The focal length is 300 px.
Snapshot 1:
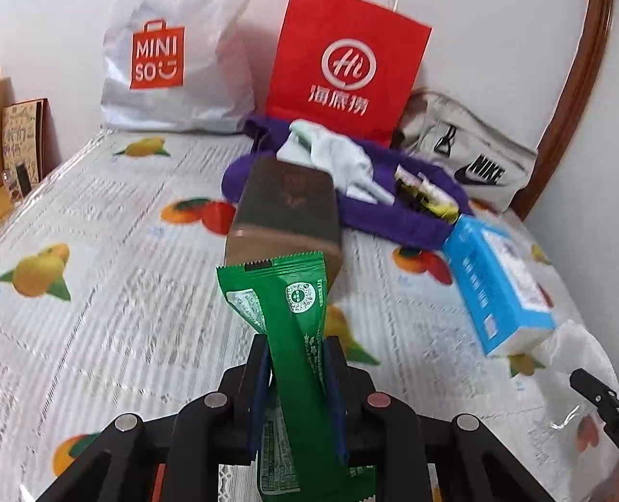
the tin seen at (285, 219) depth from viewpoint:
8.1 inches.
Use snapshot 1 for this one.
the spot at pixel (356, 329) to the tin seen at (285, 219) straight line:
4.1 inches.
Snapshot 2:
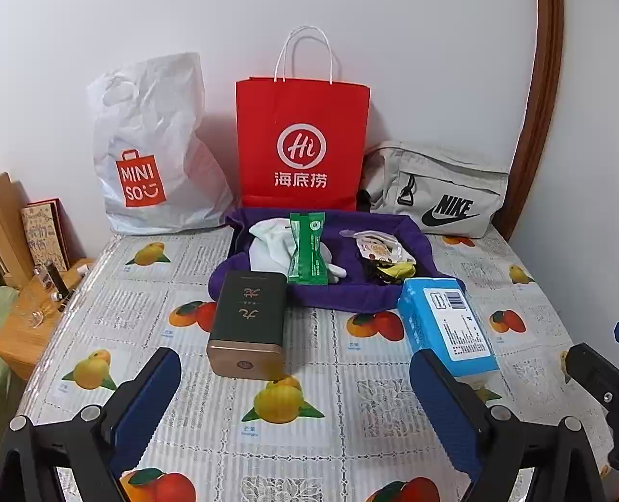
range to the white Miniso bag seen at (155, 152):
15.6 inches.
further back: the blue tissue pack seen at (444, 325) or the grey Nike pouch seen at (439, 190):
The grey Nike pouch.
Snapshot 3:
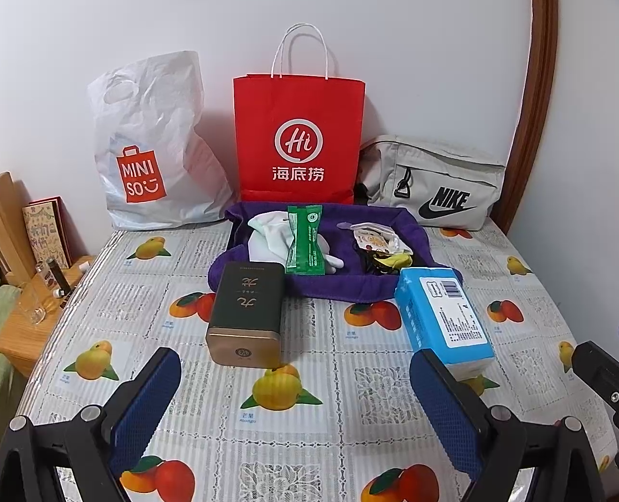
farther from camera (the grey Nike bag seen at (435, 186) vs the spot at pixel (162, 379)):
The grey Nike bag seen at (435, 186).
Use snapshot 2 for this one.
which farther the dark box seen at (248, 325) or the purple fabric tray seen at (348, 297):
The purple fabric tray.
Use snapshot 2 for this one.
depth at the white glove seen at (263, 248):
17.1 inches.
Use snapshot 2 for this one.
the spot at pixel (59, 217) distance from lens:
24.2 inches.
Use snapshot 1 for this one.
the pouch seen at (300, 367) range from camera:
4.1 inches.
